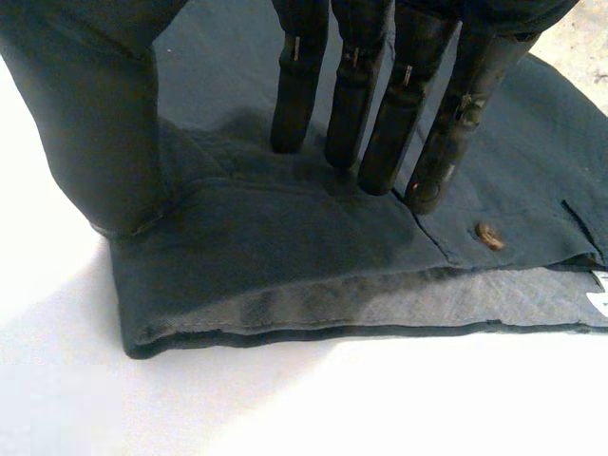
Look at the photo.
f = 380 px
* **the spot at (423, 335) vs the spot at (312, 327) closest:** The spot at (312, 327).
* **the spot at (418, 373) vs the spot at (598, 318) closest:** The spot at (418, 373).
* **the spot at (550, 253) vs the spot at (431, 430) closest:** The spot at (431, 430).
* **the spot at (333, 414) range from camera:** 12.2cm.
